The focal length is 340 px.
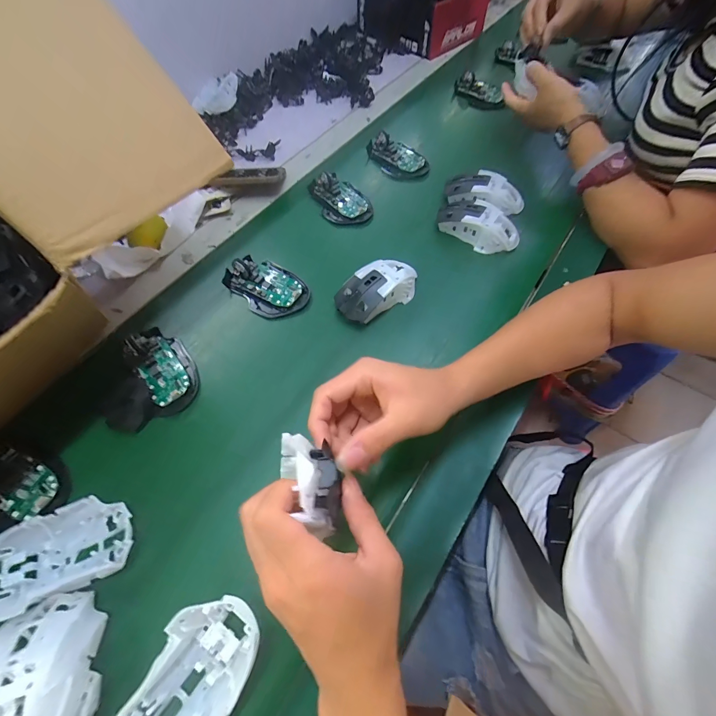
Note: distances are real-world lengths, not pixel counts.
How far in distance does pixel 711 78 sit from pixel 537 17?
0.265 m

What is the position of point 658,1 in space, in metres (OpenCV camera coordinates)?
(0.434, -0.515, 0.491)

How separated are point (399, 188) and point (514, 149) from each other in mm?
206

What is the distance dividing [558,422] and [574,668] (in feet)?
2.623

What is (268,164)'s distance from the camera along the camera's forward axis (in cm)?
58.8

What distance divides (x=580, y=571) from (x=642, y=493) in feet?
0.304

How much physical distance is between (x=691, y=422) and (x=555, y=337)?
3.472 feet

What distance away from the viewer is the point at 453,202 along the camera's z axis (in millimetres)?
505

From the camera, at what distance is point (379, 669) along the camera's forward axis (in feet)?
0.617

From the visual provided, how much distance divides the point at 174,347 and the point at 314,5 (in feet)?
3.005

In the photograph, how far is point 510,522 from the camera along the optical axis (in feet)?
1.297

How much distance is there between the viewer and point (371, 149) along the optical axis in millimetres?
580

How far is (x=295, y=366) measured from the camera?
42.2cm

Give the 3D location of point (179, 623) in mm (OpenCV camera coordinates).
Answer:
(-132, 196, 252)

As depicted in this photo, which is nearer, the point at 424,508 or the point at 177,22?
the point at 424,508

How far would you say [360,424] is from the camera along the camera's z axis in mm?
299

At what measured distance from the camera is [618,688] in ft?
0.877

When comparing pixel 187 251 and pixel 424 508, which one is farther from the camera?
pixel 187 251

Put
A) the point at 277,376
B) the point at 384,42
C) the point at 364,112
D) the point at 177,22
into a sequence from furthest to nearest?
1. the point at 177,22
2. the point at 384,42
3. the point at 364,112
4. the point at 277,376

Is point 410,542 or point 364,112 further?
point 364,112

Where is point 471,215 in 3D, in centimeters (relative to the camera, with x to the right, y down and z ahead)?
(15.2, -19.0, 45.5)

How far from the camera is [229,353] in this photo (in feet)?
1.325

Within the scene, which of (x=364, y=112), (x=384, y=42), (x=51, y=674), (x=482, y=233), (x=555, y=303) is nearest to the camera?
(x=51, y=674)
